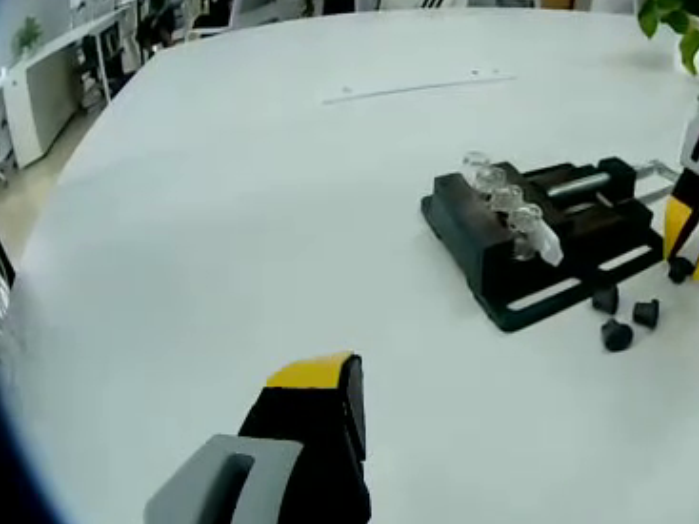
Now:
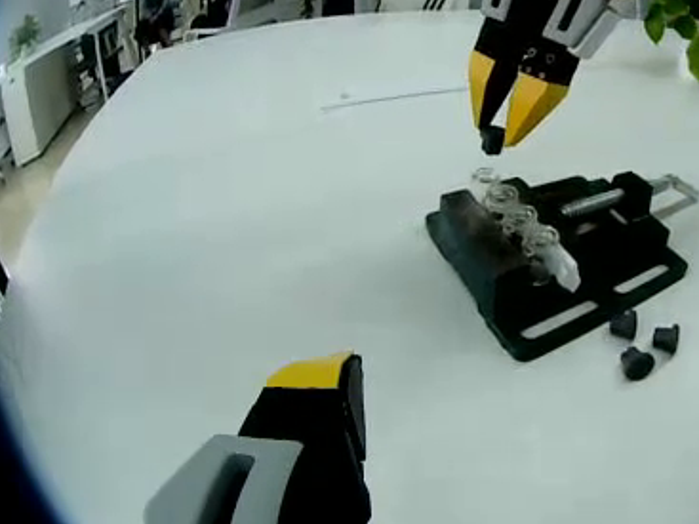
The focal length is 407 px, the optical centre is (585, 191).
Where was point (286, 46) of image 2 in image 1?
[288, 44]
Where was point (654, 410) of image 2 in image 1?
[634, 382]
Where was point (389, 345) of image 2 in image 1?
[385, 323]
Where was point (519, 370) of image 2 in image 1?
[504, 340]
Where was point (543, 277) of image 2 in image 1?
[528, 252]
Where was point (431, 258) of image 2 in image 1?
[425, 238]
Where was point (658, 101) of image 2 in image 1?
[650, 94]
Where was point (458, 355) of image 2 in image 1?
[447, 325]
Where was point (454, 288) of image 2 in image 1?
[446, 265]
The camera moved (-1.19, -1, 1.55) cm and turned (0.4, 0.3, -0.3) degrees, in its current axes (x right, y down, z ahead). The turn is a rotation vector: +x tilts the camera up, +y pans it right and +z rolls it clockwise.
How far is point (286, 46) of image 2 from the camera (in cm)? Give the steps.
Same point in image 1: (288, 44)
Lens distortion: too large to triangulate
Depth by eye ≈ 58.3 cm
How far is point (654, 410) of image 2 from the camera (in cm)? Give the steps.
Same point in image 1: (634, 382)
Lens distortion: too large to triangulate
Depth by eye ≈ 19.2 cm
